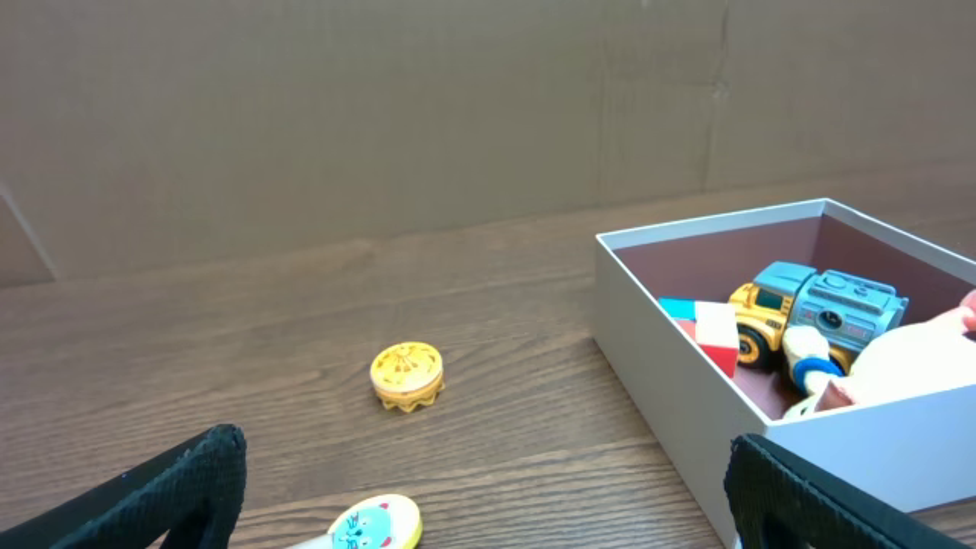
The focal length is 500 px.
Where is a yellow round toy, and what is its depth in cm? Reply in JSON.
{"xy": [407, 366], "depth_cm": 35.0}
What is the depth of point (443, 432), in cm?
32.5
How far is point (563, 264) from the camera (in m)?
0.51
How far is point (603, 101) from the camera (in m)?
0.57
